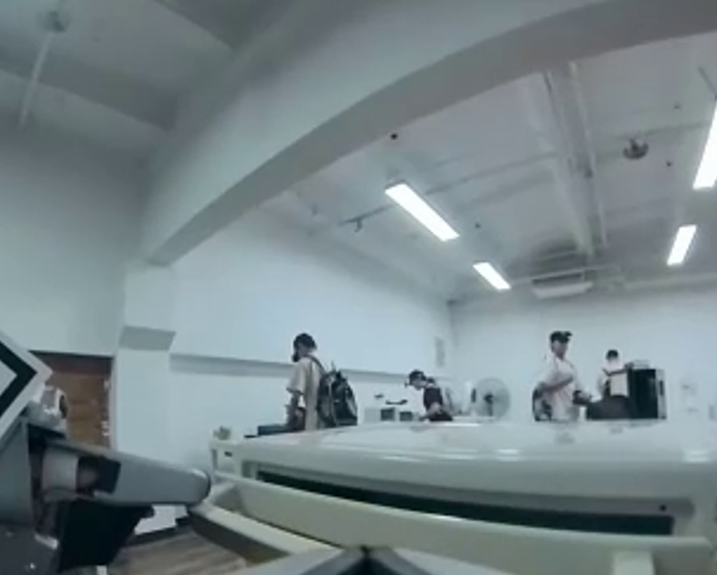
the spot at (680, 285) depth value - 4.3 meters
the spot at (131, 446) or the spot at (55, 436) in front - the spot at (55, 436)
the spot at (299, 457) compared to the spot at (535, 474), nearer - the spot at (535, 474)
the spot at (517, 405)–the spot at (55, 436) distance - 6.0 meters
the spot at (517, 405) observed depth - 5.2 meters
